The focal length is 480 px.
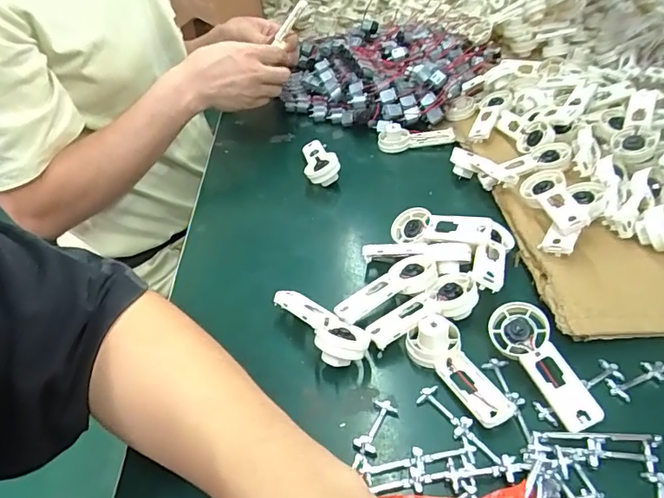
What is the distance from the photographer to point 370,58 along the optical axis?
0.676 metres

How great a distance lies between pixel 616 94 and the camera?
1.875 ft

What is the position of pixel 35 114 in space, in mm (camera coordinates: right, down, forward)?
(-307, -139, 501)

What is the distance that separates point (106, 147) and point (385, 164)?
0.331 metres

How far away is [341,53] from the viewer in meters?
0.685

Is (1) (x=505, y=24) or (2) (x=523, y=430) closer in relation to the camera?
(2) (x=523, y=430)

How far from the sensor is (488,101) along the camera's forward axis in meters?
0.616

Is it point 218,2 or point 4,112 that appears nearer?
point 4,112

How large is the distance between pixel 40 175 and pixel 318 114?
36.2 centimetres

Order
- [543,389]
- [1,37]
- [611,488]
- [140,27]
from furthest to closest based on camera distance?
[140,27]
[1,37]
[543,389]
[611,488]

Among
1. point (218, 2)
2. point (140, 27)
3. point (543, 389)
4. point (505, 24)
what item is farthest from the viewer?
point (218, 2)

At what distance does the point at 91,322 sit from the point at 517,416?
0.275 metres

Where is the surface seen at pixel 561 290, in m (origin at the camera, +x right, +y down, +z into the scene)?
(0.180, 0.032, 0.380)

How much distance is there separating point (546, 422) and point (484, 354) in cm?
6.1

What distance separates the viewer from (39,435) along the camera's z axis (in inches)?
11.62

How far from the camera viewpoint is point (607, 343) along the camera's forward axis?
35.5 centimetres

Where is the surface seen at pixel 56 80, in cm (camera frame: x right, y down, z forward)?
(-30.2, -18.5, 53.1)

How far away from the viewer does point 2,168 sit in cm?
49.8

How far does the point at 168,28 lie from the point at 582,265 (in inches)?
23.79

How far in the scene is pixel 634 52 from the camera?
661 millimetres

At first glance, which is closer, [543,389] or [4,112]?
[543,389]

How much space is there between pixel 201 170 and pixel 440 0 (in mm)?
563

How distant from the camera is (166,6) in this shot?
26.74 inches
